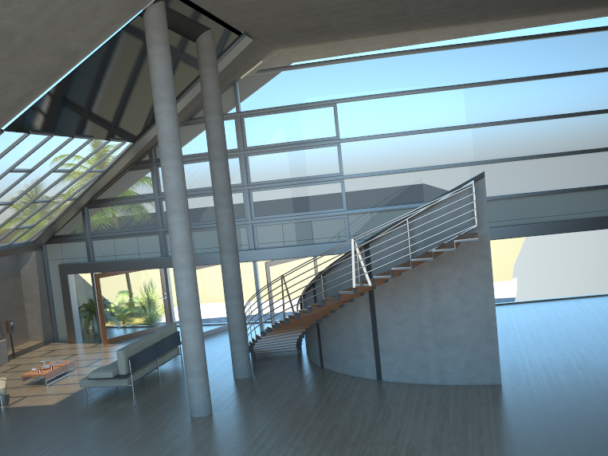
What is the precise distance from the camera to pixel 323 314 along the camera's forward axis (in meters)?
13.4

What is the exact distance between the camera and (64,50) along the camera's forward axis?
36.8ft

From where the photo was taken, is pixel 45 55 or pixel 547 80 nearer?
pixel 45 55

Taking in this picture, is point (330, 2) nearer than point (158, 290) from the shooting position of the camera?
Yes

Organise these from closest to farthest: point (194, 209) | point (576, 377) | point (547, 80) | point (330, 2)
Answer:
1. point (576, 377)
2. point (330, 2)
3. point (547, 80)
4. point (194, 209)

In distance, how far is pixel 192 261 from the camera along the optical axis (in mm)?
11877

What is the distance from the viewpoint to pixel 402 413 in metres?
11.1

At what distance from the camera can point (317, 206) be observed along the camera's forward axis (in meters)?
17.7

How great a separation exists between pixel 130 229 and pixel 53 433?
26.5ft

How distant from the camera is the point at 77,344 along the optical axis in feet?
64.4

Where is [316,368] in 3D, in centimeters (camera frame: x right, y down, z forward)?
(26, 288, 1437)

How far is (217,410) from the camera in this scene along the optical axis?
1220 cm

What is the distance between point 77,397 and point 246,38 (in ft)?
27.1

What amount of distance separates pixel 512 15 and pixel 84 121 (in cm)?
986

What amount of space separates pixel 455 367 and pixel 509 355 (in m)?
2.21

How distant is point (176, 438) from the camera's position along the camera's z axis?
1095 cm

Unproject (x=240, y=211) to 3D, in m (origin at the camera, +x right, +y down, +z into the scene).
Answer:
(-1.64, -0.42, 18.14)

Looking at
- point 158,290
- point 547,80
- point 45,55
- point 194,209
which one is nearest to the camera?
point 45,55

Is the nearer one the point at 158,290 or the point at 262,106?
the point at 262,106

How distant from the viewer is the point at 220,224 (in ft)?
46.0

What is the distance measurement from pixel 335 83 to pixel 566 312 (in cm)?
797

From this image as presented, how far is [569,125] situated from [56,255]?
46.6 feet

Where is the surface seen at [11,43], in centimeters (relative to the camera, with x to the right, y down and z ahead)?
(-418, -264, 1012)
